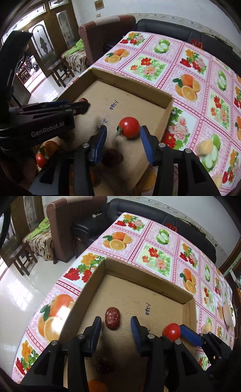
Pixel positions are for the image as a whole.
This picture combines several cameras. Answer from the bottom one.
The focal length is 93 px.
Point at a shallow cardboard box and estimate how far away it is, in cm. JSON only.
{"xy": [90, 289], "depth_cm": 13.9}
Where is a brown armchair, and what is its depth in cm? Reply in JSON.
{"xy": [67, 226], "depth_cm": 75.9}
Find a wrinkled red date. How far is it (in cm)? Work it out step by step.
Position in the image: (112, 320)
Edges: (112, 306), (112, 330)
Span in pixels = 330 − 306 = 24 px
True span ≈ 3.4 cm
Distance from the camera = focal length × true span ÷ span in pixels = 93 × 3.4 ÷ 24 = 13.2 cm
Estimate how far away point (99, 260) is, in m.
0.197
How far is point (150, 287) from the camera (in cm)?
17.3
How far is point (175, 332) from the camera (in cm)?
11.5
